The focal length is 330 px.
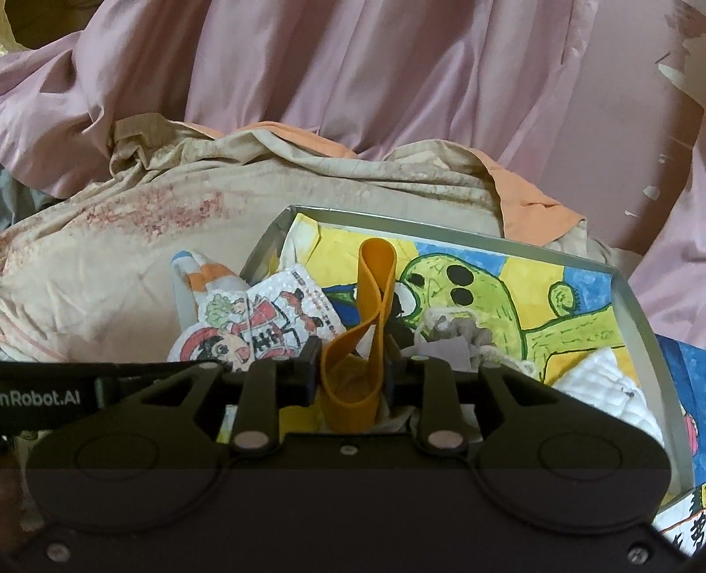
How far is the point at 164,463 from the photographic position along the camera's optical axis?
1.92 inches

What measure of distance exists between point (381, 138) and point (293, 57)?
0.139 m

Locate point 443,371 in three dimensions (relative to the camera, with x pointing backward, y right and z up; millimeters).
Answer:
(-90, 24, -22)

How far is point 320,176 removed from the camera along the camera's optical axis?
288mm

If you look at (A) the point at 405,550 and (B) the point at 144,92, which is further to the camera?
(B) the point at 144,92

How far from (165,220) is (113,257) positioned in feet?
0.185

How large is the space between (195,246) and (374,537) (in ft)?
0.735

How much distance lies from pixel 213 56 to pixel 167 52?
7.6cm

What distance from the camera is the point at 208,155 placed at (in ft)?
0.962

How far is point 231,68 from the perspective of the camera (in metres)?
0.269

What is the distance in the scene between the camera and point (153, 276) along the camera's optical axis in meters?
0.190

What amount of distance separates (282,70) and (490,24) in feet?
0.794

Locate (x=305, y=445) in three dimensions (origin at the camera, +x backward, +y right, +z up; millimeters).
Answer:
(-61, -11, -30)

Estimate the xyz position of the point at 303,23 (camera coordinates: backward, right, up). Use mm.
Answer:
(-269, -60, 290)

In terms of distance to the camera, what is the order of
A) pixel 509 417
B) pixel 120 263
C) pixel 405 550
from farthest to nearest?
pixel 120 263 → pixel 509 417 → pixel 405 550

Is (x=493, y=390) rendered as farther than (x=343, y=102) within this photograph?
No

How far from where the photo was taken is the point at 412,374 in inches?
3.73

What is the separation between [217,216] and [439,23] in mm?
287

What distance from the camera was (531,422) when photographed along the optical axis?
6.1 centimetres

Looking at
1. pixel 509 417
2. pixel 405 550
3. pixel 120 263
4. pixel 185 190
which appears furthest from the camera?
pixel 185 190

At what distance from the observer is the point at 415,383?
9.2cm

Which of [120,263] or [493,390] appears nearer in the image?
[493,390]

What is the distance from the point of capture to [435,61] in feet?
0.944
